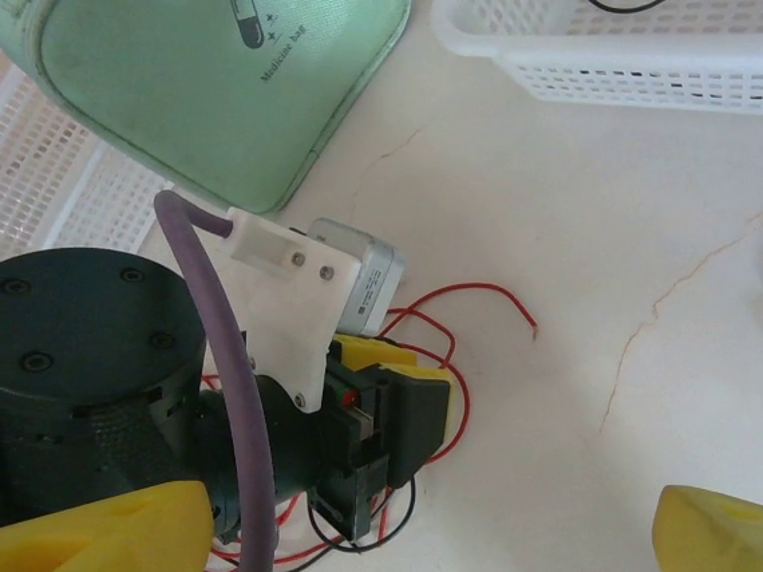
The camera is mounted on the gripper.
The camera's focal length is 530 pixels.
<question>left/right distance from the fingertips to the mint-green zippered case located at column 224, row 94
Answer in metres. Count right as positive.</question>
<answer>-0.154</answer>
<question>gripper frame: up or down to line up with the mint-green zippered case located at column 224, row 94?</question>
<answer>up</answer>
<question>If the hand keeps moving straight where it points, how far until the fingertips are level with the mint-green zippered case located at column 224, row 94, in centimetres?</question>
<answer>35.1</answer>
